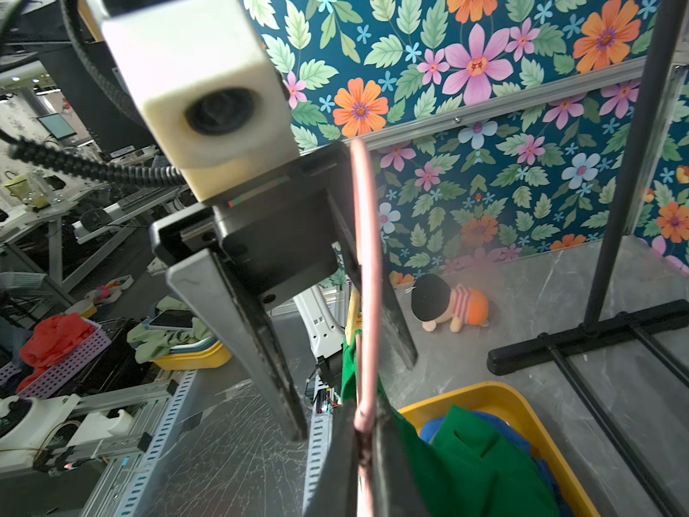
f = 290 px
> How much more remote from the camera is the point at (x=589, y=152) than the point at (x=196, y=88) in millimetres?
By about 596mm.
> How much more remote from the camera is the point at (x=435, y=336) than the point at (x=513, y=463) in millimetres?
By about 302mm.
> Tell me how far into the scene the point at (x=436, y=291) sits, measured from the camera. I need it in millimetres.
Its depth is about 671mm.
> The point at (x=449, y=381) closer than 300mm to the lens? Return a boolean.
false
